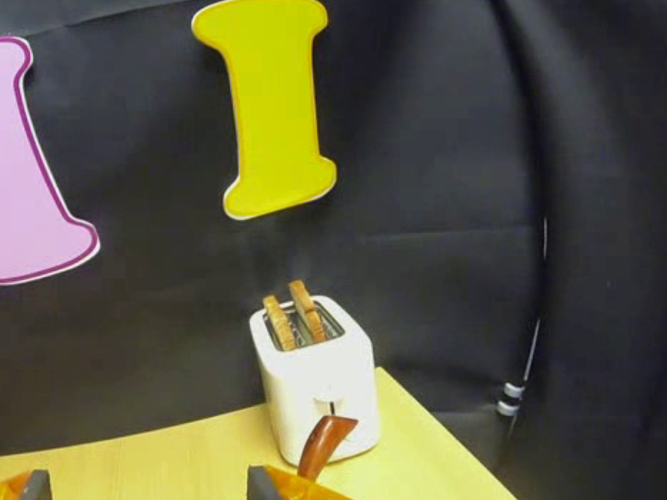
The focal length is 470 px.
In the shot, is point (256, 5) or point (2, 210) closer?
point (2, 210)

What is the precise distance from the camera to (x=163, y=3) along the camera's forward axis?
16.57 inches

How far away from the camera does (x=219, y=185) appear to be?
1.725 feet

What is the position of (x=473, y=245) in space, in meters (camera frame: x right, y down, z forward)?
(0.222, -0.012, 0.695)

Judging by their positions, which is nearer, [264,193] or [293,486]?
[293,486]

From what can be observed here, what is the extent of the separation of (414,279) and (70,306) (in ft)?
1.625

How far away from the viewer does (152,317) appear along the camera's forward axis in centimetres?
54.8

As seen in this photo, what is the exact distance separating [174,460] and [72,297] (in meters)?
0.294

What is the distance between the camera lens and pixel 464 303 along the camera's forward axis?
723 millimetres

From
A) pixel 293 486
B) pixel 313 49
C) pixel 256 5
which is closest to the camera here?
pixel 293 486

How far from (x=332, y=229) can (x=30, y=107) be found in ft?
1.402

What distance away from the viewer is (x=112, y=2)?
1.290 ft

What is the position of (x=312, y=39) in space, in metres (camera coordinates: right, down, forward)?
(0.000, -0.291, 0.522)

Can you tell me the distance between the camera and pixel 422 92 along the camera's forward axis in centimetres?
61.4

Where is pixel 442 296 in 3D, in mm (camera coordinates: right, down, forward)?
(177, 77, 717)

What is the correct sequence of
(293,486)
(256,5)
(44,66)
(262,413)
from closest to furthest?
(293,486) → (44,66) → (256,5) → (262,413)

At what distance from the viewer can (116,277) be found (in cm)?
49.6

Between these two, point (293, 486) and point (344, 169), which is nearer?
point (293, 486)

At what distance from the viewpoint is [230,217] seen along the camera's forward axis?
55.4 cm

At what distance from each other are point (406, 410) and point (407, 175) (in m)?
0.365

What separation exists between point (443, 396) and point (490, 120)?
1.662 feet

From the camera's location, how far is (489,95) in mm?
633

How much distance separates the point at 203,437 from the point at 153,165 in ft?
1.425
